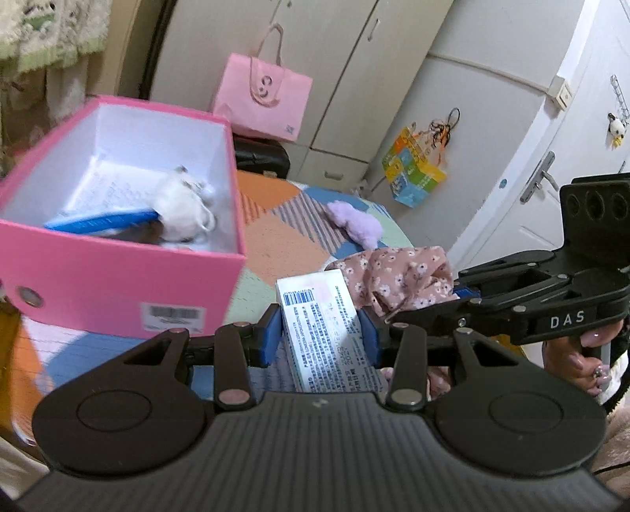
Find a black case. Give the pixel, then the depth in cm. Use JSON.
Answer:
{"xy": [262, 156], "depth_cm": 95.1}

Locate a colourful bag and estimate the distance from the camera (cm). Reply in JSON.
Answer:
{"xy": [414, 169], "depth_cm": 99.7}

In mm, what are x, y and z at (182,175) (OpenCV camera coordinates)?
(-149, -75, 294)

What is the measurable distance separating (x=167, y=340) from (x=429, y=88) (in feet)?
4.448

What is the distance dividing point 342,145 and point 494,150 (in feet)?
2.235

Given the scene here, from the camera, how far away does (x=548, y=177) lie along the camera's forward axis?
0.778m

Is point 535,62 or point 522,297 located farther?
point 535,62

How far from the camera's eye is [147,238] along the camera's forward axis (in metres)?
0.263

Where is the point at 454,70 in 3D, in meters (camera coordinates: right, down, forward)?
(0.570, -0.720, 0.977)

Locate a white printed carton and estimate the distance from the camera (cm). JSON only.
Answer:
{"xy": [329, 335], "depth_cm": 13.9}

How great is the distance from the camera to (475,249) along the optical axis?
97.4 cm

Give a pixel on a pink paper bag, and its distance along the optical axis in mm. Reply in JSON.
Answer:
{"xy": [262, 99], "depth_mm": 901}

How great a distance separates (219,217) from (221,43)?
87.6cm

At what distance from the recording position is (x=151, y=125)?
13.47 inches

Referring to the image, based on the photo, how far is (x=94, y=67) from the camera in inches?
28.63

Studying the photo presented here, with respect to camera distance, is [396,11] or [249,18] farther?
[396,11]

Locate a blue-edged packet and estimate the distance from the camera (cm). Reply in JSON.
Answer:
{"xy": [102, 223], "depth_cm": 21.9}

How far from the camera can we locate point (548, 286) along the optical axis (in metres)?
0.134

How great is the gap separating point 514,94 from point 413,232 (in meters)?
0.666

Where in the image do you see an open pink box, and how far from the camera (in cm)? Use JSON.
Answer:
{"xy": [118, 284], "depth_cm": 16.1}

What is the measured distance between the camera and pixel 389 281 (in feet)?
0.561

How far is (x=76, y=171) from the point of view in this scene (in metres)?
0.273

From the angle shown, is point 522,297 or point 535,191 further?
point 535,191
